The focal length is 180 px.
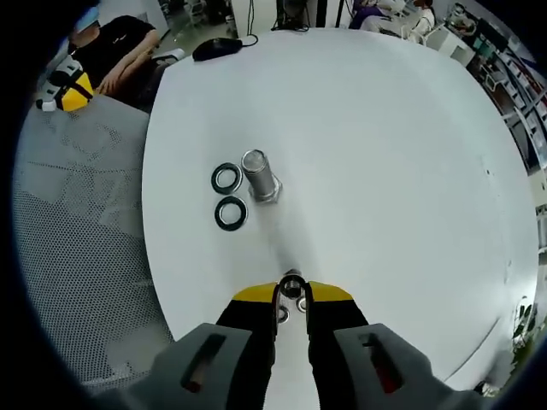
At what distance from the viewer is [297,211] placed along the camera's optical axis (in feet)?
0.578

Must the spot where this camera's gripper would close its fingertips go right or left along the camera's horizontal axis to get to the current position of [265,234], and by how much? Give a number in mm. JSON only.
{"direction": "left", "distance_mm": 29}

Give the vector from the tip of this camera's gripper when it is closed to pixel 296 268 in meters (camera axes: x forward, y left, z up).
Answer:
(0.035, 0.000, -0.004)

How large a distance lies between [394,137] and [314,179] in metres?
0.131

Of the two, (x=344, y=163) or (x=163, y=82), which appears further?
(x=163, y=82)

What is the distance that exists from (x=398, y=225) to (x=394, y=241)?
0.019 meters

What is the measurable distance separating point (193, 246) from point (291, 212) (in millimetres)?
109

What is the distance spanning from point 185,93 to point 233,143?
16.6 cm

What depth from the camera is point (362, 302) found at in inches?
5.95

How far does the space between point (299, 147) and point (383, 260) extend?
151 mm

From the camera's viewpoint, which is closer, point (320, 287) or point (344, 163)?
point (320, 287)

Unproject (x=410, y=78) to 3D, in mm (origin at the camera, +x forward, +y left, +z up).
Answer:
(231, -261, 263)

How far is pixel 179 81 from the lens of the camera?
24.6 centimetres

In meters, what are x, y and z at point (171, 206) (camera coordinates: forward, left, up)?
(0.183, 0.132, -0.001)

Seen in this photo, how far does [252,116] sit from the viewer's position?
20.7 centimetres

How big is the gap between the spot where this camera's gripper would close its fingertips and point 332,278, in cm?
4.9

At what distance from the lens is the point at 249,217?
17.7 centimetres

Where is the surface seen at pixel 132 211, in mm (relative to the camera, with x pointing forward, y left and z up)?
(191, 217, -8)

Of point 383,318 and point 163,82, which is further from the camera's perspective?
point 163,82

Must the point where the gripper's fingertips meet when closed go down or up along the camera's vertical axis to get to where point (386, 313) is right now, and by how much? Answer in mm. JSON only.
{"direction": "down", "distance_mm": 60}

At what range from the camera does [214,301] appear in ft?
0.516

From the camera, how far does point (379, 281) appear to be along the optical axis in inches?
6.12

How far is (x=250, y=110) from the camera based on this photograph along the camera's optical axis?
0.210 meters

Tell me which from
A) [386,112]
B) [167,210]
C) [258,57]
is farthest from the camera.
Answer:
[258,57]

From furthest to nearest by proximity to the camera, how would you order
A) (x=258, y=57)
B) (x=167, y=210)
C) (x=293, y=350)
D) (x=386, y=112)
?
(x=258, y=57) → (x=386, y=112) → (x=167, y=210) → (x=293, y=350)

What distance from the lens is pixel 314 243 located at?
16.8 cm

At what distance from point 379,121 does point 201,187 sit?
0.241 m
